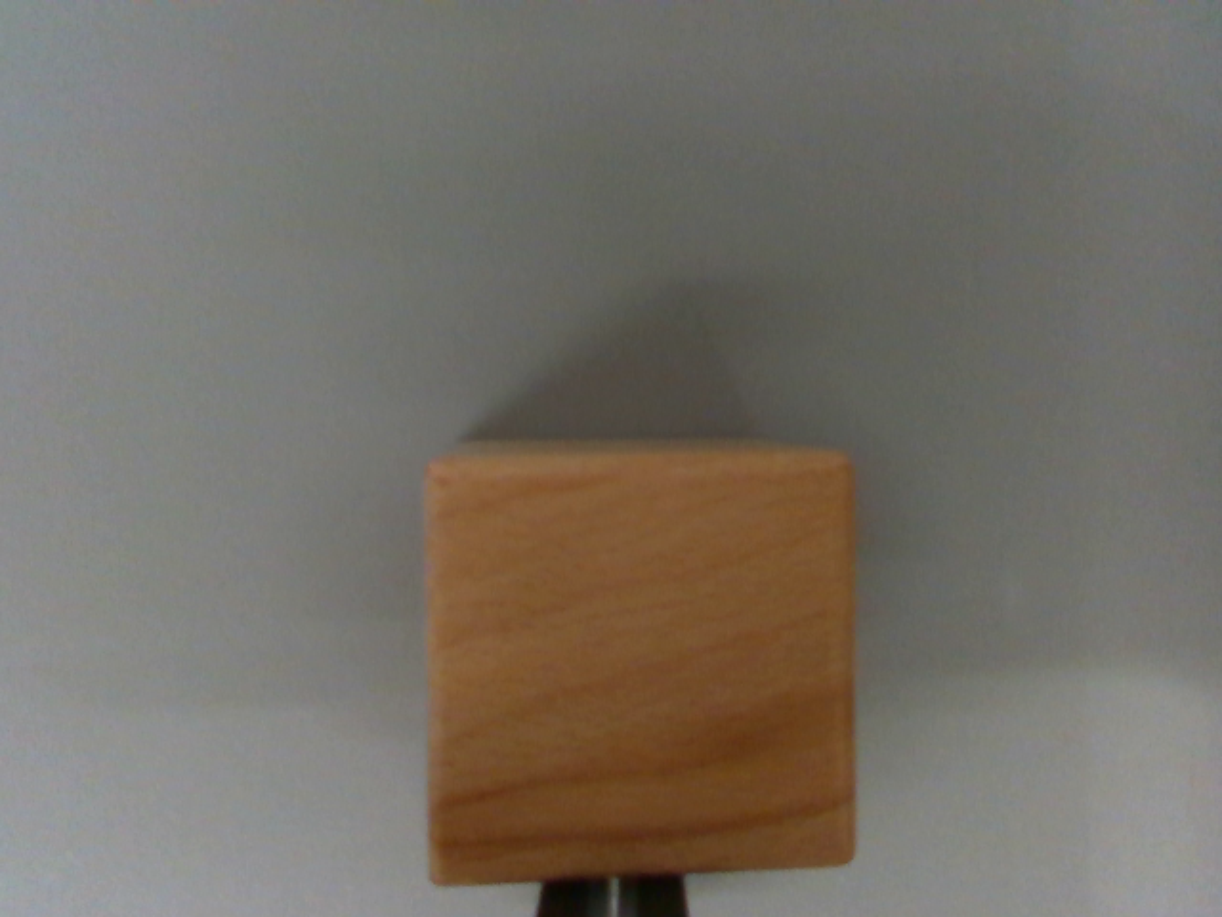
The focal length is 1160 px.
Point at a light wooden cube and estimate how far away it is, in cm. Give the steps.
Position in the image: (642, 600)
Edge pixels: (639, 445), (642, 873)
Span in the image = sqrt((642 - 639)^2 + (873 - 445)^2) = 428 px
Actual span ≈ 4.2 cm
Distance = focal length * actual span / span in the image = 1160 * 4.2 / 428 = 11.4 cm
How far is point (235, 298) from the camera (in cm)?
15.2
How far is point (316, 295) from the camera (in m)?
0.153
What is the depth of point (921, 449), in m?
0.162
